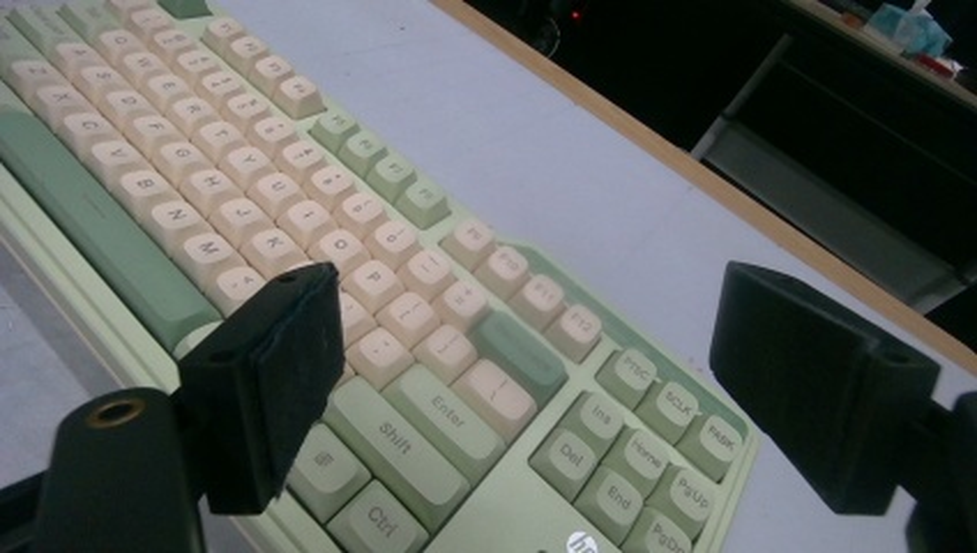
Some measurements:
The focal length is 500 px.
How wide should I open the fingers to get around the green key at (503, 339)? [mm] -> Probably around 16 millimetres.
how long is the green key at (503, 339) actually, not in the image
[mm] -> It's about 35 millimetres long.
